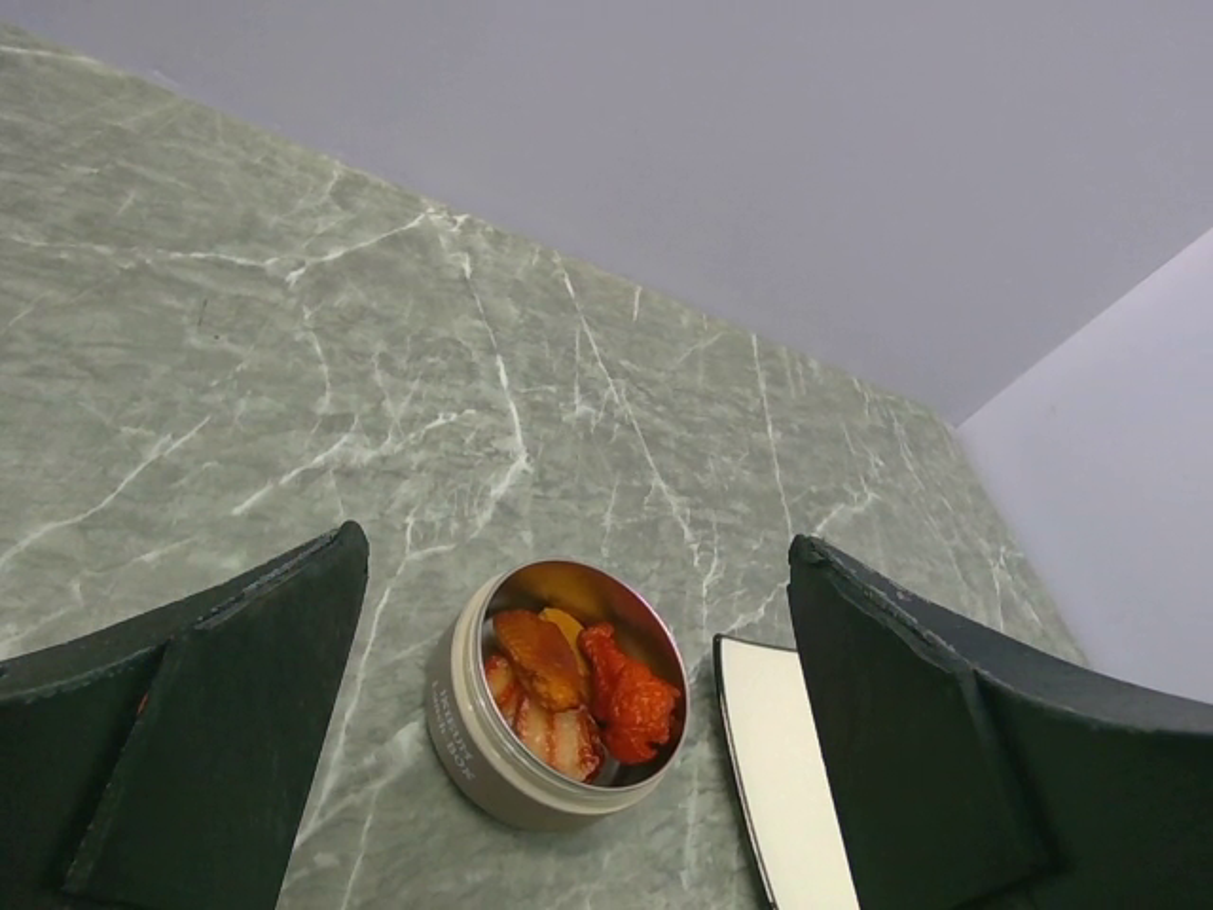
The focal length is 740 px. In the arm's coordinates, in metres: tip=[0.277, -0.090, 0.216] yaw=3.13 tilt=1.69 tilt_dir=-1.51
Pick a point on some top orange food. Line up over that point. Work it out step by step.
Top orange food: at (541, 655)
Spot straight below the gripper: (286, 859)
Error right in the picture ~ 0.072 m
Error up in the picture ~ 0.085 m
Picture right, in the arm's axes = (cos(yaw), sin(yaw)) = (cos(3.13), sin(3.13)) = (-1.000, 0.012)
Picture up, in the arm's axes = (-sin(yaw), cos(yaw)) = (-0.012, -1.000)
Move = error right * picture right + error up * picture up = 0.072 * (-1.000, 0.012) + 0.085 * (-0.012, -1.000) = (-0.073, -0.084) m
New position = tip + move = (0.277, -0.090) + (-0.073, -0.084) = (0.204, -0.174) m
Length of the move = sqrt((-0.073)**2 + (-0.084)**2) = 0.111 m
Lined up to begin with (within 0.02 m)? 0.111 >= 0.02, so no
